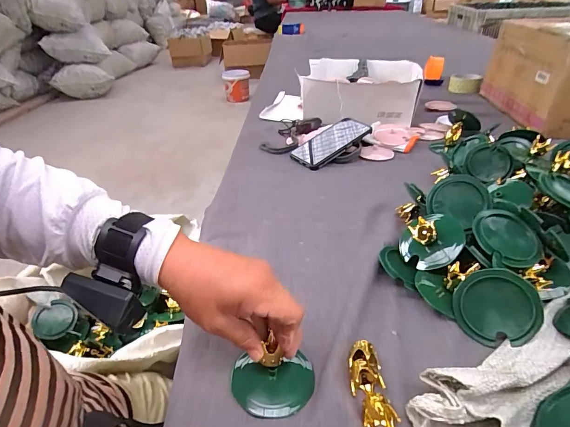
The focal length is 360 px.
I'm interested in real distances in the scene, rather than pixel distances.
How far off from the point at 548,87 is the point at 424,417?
793 mm

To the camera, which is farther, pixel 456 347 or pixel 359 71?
pixel 359 71

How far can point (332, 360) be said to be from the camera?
13.15 inches

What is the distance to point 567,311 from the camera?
0.388 m

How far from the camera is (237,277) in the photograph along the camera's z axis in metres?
0.284

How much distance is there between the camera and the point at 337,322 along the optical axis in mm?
379

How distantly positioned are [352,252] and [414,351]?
0.498 feet

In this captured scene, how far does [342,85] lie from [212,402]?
0.697 metres

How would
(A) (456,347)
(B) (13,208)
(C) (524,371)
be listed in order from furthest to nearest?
(A) (456,347) → (C) (524,371) → (B) (13,208)

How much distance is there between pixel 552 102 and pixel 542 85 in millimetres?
63

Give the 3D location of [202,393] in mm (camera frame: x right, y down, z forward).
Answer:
(-73, 160, 316)

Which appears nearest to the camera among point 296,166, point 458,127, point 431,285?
point 431,285

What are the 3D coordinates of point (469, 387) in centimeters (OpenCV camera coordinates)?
(13.9, 13.2, 27.8)

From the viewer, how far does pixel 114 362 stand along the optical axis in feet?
1.594

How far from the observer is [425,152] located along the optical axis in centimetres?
75.7

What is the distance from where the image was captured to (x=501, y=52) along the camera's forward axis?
0.973 metres

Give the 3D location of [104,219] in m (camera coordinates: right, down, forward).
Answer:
(-0.151, 0.005, 0.298)

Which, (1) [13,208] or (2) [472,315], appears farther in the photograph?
(2) [472,315]

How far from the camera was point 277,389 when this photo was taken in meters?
0.368

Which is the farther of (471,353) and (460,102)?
(460,102)

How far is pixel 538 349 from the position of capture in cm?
34.5

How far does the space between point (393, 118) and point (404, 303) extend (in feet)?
1.797

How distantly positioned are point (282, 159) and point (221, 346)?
450 mm
